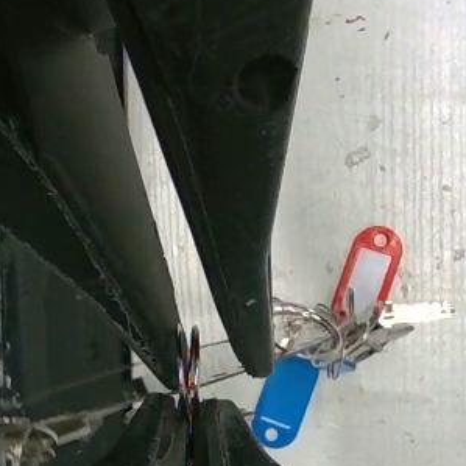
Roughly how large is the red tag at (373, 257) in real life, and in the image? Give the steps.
Real size ≈ 4.1 cm
Endpoints: (356, 312), (384, 226)
Apparent size = √((384 - 356)² + (312 - 226)²) = 90 px
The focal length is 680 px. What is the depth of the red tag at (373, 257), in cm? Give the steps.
Depth = focal length · real size / apparent size = 680 · 4.1 / 90 = 31.0 cm
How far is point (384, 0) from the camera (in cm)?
30.4
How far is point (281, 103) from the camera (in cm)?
8.9
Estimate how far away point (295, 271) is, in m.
0.314
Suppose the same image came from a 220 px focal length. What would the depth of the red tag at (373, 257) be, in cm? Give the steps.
Depth = focal length · real size / apparent size = 220 · 4.1 / 90 = 10.0 cm
